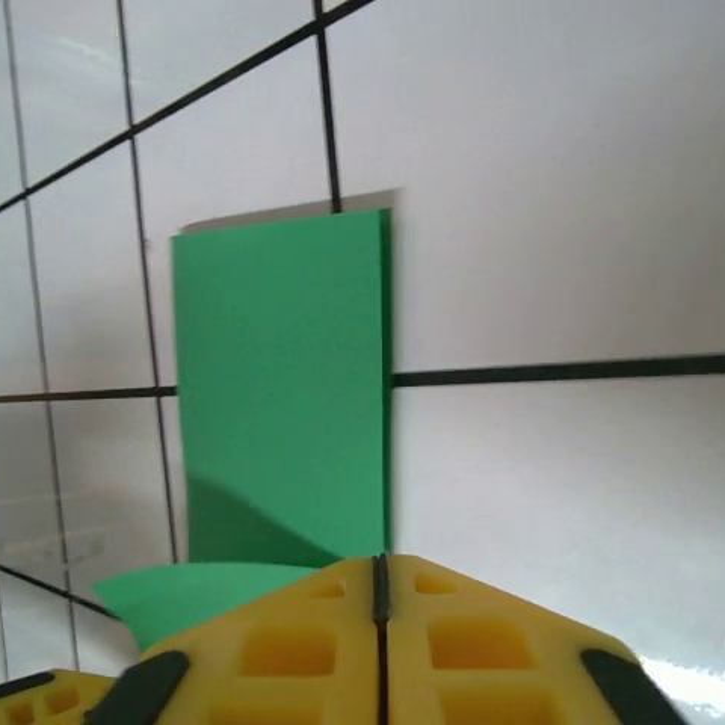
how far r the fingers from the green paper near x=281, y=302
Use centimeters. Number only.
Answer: 10.9
